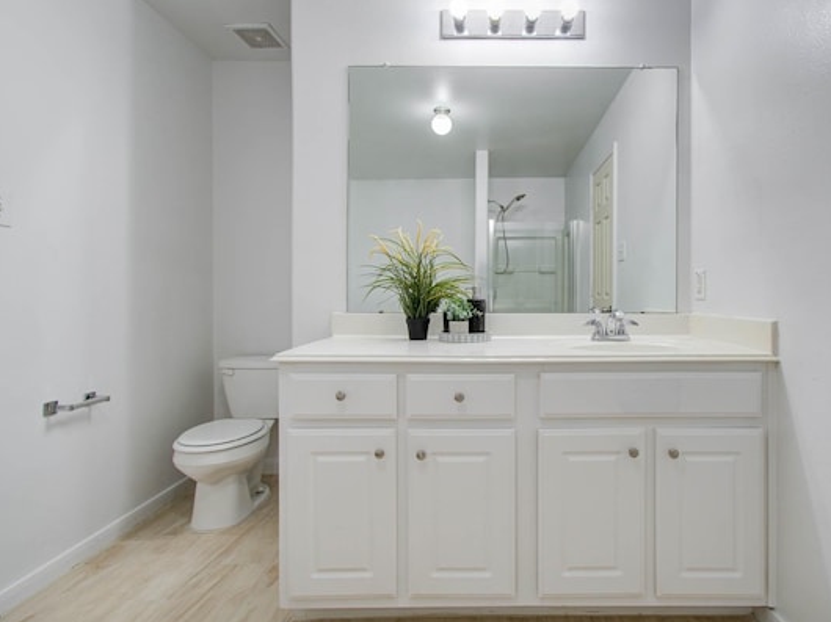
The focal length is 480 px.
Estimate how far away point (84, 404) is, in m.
1.732
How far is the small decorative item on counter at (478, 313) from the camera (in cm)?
180.8
